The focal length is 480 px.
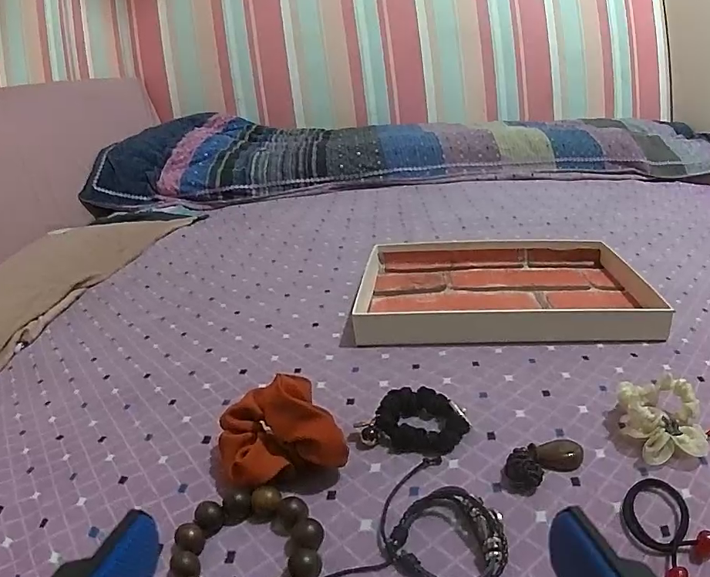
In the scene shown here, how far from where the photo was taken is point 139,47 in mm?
1804

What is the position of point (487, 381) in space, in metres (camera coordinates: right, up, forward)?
(0.113, -0.076, 0.387)

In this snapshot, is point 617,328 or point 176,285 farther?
point 176,285

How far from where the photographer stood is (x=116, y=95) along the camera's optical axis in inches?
63.84

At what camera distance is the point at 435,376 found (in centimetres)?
40.4

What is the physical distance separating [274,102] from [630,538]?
197.9cm

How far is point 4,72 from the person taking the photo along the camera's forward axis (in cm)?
110.1

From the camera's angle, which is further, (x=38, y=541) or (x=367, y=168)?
(x=367, y=168)

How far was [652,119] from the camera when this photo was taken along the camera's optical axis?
5.732ft

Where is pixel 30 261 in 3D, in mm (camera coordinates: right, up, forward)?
(-686, 88, 844)

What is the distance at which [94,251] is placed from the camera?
36.40 inches

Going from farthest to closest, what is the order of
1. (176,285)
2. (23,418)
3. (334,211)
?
(334,211), (176,285), (23,418)

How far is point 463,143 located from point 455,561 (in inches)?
49.06

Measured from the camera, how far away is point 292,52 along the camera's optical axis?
180.5 centimetres

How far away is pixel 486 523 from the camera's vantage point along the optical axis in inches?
9.48

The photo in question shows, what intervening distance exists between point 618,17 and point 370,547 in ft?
7.338

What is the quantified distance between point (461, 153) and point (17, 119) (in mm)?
1306

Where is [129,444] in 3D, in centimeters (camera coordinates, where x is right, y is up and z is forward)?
(-18.8, -12.3, 34.7)

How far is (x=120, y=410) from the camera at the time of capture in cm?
39.8

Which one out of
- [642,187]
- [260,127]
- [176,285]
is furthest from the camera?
[260,127]

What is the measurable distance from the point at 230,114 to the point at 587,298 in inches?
70.06

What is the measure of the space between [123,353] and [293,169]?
36.53 inches

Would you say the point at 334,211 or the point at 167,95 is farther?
the point at 167,95
